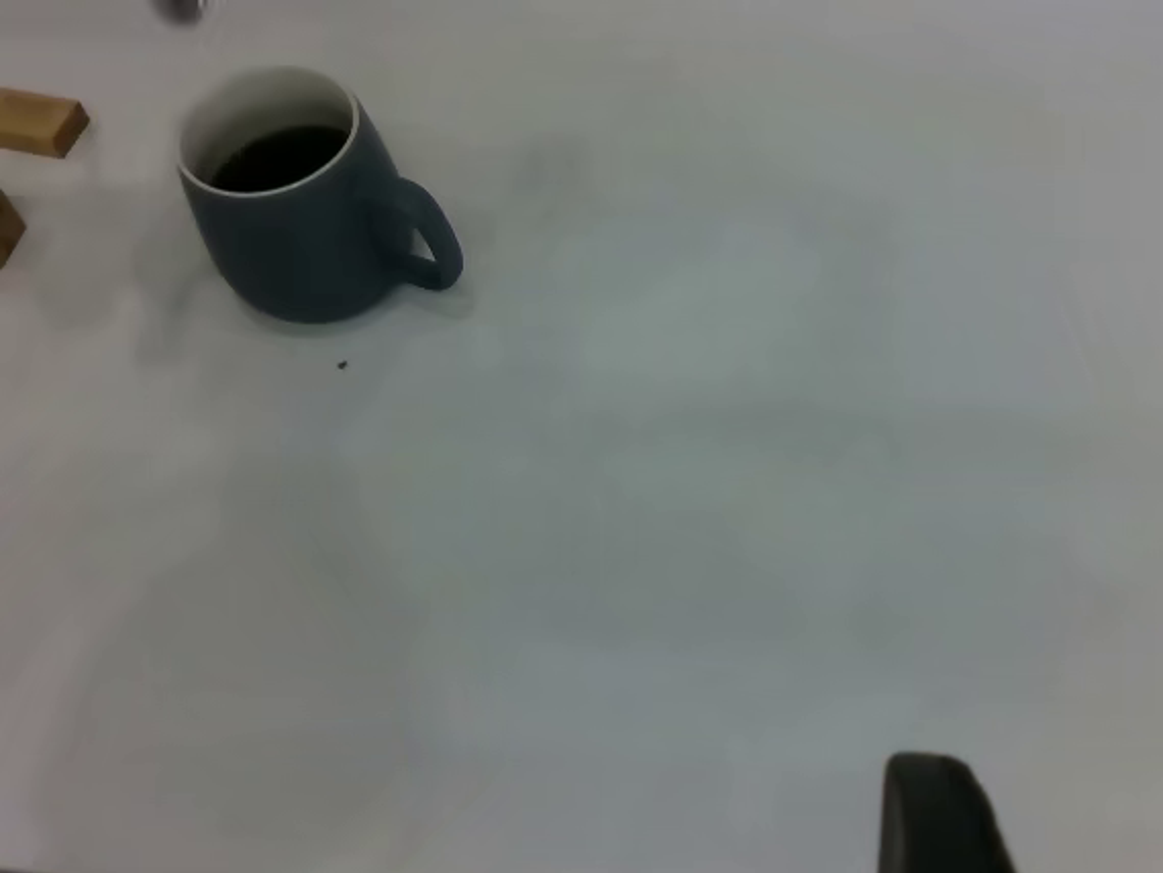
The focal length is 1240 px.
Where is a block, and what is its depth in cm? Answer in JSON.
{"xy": [37, 123], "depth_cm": 57.4}
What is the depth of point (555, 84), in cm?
58.9
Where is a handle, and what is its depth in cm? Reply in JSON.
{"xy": [405, 198], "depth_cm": 48.5}
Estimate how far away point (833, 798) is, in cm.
42.5
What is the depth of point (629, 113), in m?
0.579
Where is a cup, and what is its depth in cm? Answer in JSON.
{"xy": [307, 213], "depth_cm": 46.6}
